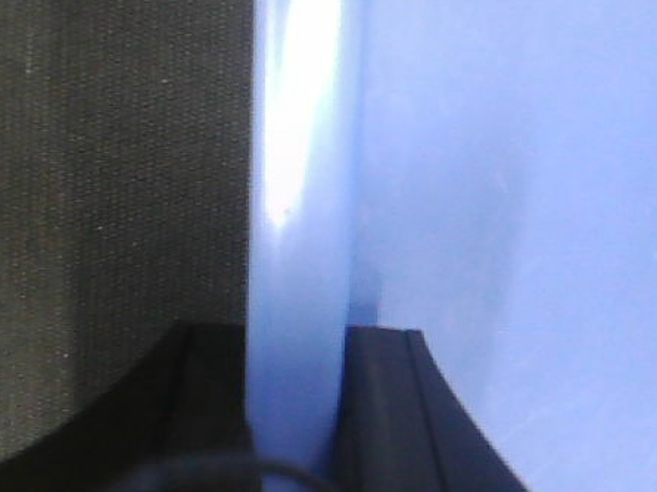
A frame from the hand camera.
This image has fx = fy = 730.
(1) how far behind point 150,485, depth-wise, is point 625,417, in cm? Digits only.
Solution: 7.7
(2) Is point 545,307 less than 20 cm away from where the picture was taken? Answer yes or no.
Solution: yes
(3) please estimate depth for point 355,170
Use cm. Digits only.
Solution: 12.2
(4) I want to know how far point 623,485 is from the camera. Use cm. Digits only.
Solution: 15.2
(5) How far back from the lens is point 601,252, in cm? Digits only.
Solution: 13.9
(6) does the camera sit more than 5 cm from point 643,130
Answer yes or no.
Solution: yes
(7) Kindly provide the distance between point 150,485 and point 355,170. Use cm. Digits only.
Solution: 6.6
